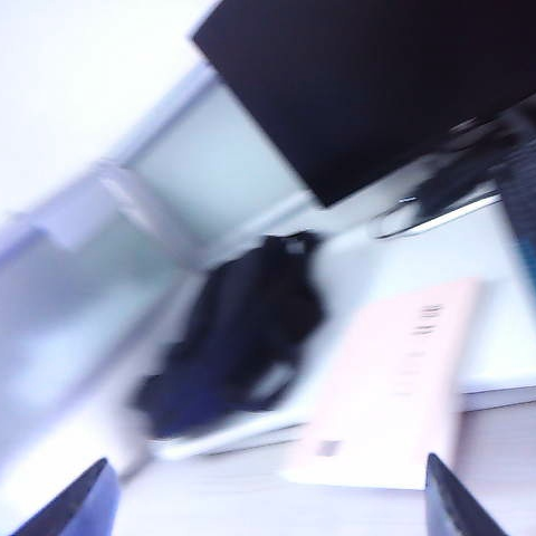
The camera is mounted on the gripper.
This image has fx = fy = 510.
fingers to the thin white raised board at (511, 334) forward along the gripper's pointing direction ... 27 centimeters
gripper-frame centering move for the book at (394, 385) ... 7 centimeters to the right; 24 centimeters down
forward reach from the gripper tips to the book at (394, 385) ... 26 centimeters
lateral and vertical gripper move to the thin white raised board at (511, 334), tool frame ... 16 centimeters to the right; 19 centimeters down
